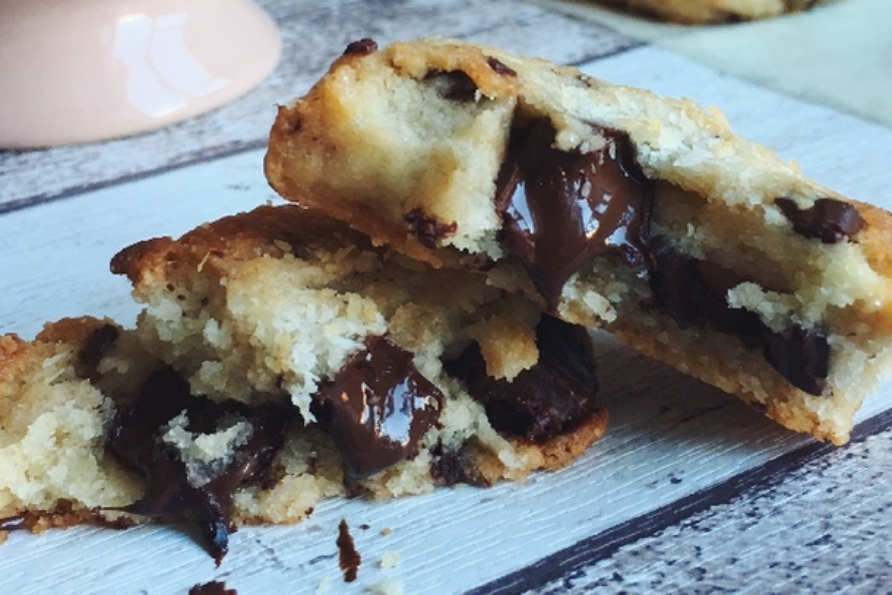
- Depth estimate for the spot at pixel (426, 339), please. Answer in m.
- Maybe 0.18 meters.
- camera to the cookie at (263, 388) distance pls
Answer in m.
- It's 0.17 meters away.
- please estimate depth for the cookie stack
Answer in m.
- I'd estimate 0.18 meters.
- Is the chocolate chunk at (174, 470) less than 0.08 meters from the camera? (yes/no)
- No
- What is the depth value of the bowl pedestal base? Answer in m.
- I'd estimate 0.24 meters.
